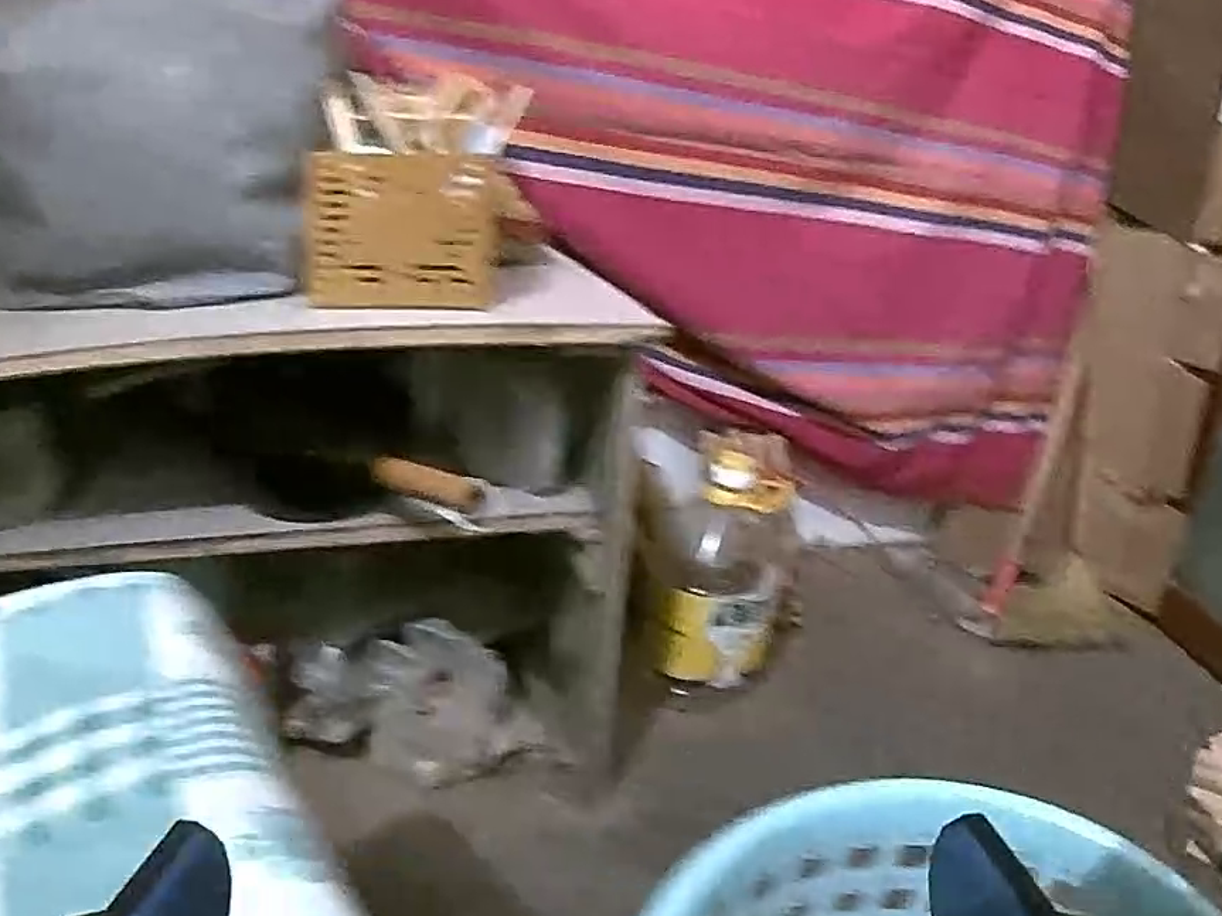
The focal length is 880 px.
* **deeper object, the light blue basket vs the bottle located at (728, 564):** The bottle
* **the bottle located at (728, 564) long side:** 32 cm
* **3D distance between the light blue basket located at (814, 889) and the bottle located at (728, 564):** 78 cm
